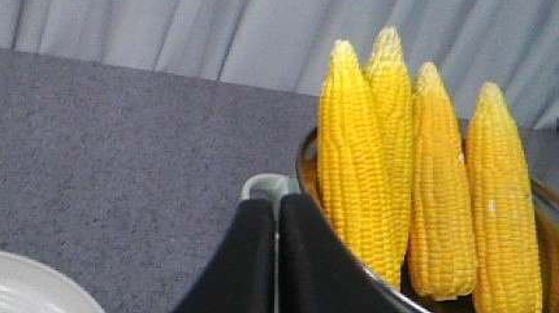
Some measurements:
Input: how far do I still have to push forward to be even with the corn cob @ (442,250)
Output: About 0.278 meters
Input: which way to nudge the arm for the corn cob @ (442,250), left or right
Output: Right
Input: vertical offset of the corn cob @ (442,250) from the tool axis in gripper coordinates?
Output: Down: 0.208 meters
